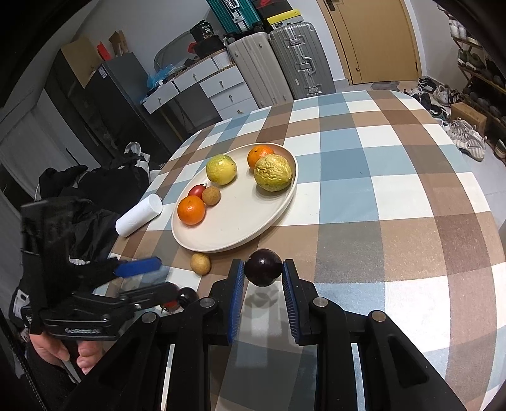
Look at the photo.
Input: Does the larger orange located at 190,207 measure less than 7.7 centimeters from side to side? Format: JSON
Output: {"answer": true}
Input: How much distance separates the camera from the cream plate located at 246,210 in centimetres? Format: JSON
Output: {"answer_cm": 25.3}
